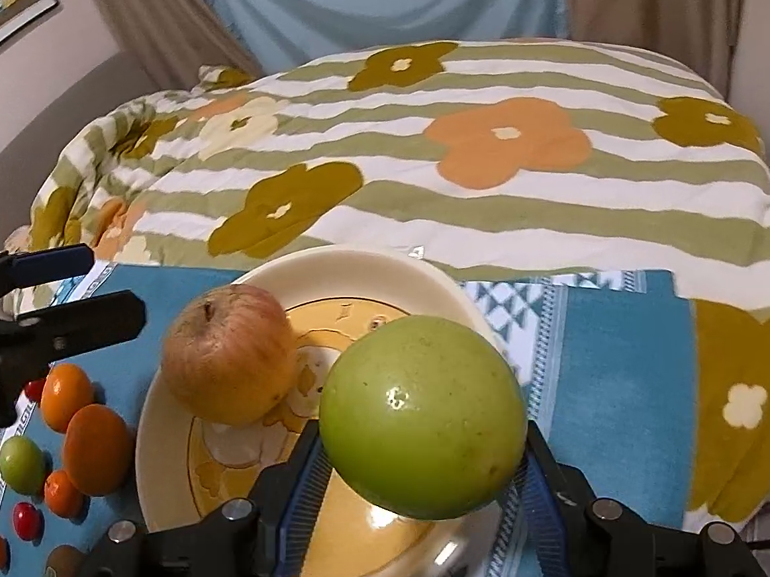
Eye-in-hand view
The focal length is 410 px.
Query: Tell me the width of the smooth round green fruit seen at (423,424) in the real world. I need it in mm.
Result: 49 millimeters, roughly.
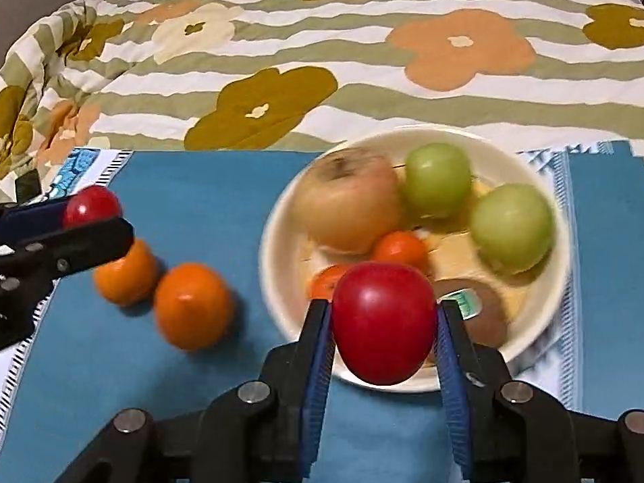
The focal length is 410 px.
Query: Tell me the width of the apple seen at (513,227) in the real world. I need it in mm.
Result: 52 millimeters, roughly.
